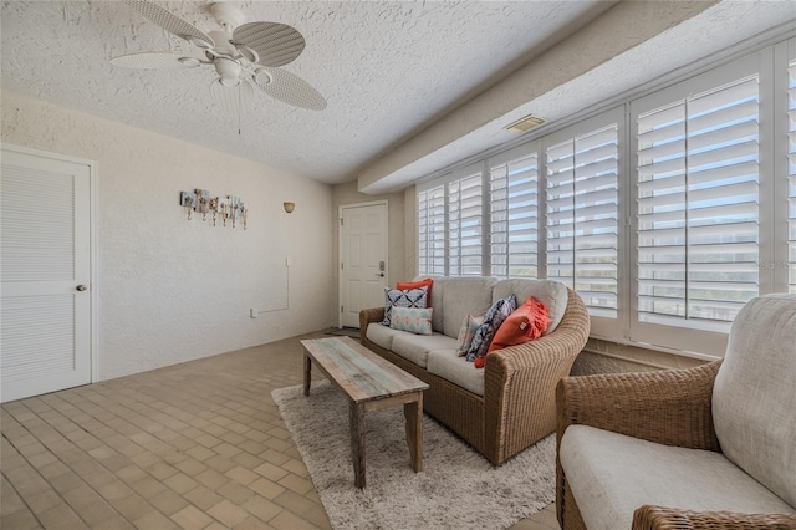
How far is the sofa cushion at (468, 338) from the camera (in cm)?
224.8
